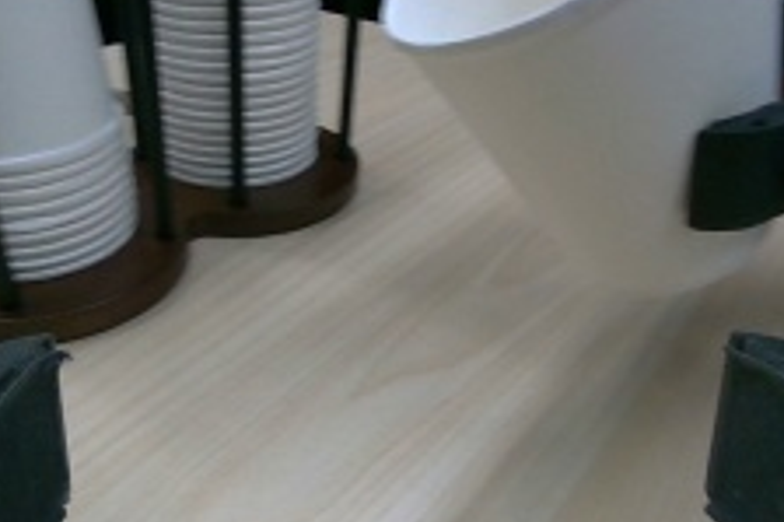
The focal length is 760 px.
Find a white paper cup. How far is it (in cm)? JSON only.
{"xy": [579, 8], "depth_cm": 12.8}
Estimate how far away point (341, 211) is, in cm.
33.2
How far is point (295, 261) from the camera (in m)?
0.298
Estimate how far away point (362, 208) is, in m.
0.336
